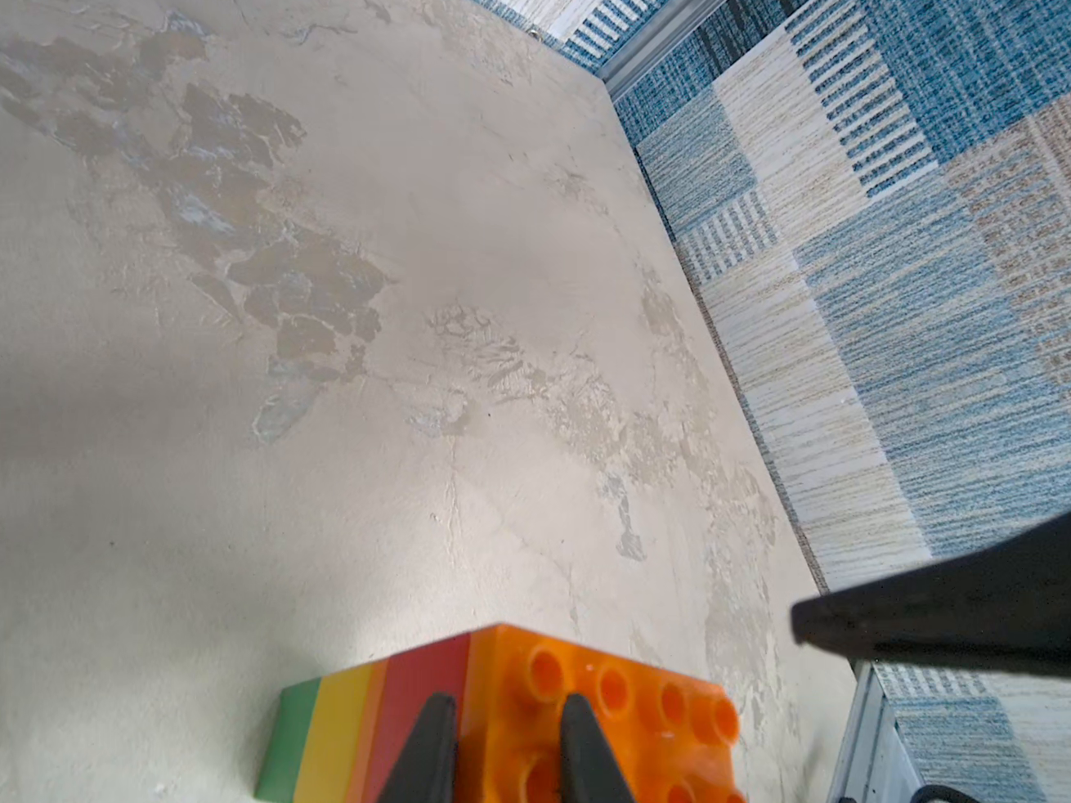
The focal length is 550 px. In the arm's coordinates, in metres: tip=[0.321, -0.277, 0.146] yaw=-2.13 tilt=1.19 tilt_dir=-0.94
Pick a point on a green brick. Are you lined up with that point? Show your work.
Green brick: pixel (284, 760)
Where the gripper would land if it went straight down: (512, 724)
Offset right in the picture ≈ 0.009 m, after correcting for the viewing angle (in raw pixels, the point is left of the landing spot)
Offset up in the picture ≈ -0.001 m
Picture right, in the arm's axes = (cos(yaw), sin(yaw)) = (cos(-2.13), sin(-2.13)) = (-0.531, -0.848)
Picture up, in the arm's axes = (-sin(yaw), cos(yaw)) = (0.848, -0.531)
Move = offset right × picture right + offset up × picture up = 0.009 × (-0.531, -0.848) + (-0.001) × (0.848, -0.531) = (-0.006, -0.007) m
New position = tip + move = (0.321, -0.277) + (-0.006, -0.007) = (0.315, -0.284) m
Distance to move = √((-0.006)² + (-0.007)²) = 0.009 m
Lined up (within 0.02 m)? 0.009 < 0.02, so yes
